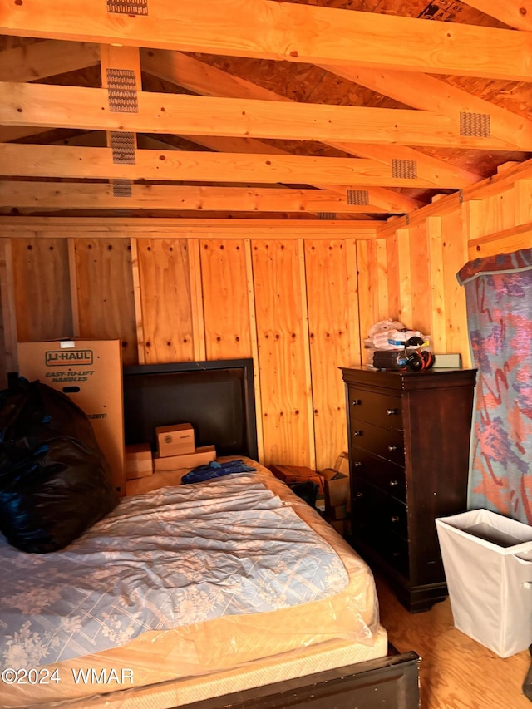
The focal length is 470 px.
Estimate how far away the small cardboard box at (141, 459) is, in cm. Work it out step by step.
Edge pixels: (138, 444), (138, 478)
Physical size ≈ 20.6 cm
Apparent size = 478 - 444 = 34 px
Depth = focal length * physical size / apparent size = 470 * 20.6 / 34 = 284.8 cm
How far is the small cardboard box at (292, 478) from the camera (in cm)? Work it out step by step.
Edge pixels: (268, 466), (323, 482)
Physical size ≈ 40.0 cm
Apparent size = sqrt((323 - 268)^2 + (482 - 466)^2) = 57 px
Depth = focal length * physical size / apparent size = 470 * 40.0 / 57 = 329.8 cm
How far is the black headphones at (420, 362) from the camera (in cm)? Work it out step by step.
Edge pixels: (407, 360), (434, 360)
Physical size ≈ 15.4 cm
Apparent size = 434 - 407 = 27 px
Depth = focal length * physical size / apparent size = 470 * 15.4 / 27 = 268.1 cm
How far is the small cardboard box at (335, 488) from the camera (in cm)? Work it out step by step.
Edge pixels: (333, 468), (333, 507)
Physical size ≈ 28.3 cm
Apparent size = 507 - 468 = 39 px
Depth = focal length * physical size / apparent size = 470 * 28.3 / 39 = 341.1 cm
